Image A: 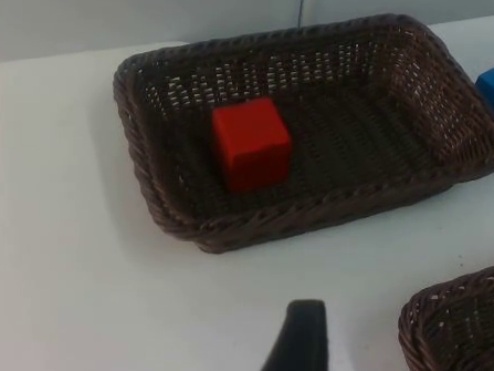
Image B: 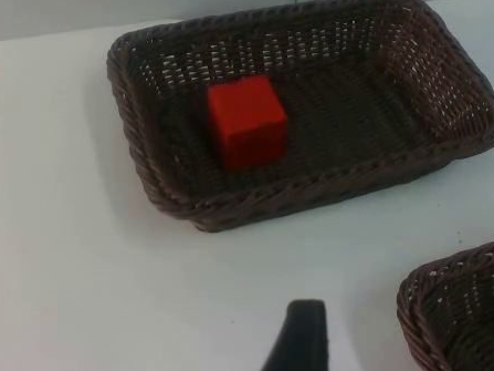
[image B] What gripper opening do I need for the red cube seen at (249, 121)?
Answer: 2.3 inches
